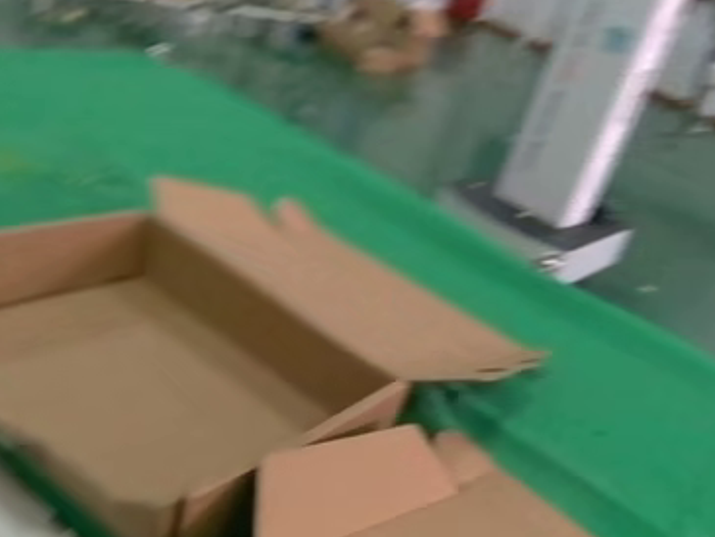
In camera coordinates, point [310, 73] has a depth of 468.3cm.
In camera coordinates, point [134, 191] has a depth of 72.6cm.
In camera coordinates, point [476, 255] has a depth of 81.1cm.
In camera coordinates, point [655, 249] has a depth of 351.0cm.
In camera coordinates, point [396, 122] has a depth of 424.8cm.
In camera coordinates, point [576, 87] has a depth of 242.8cm.
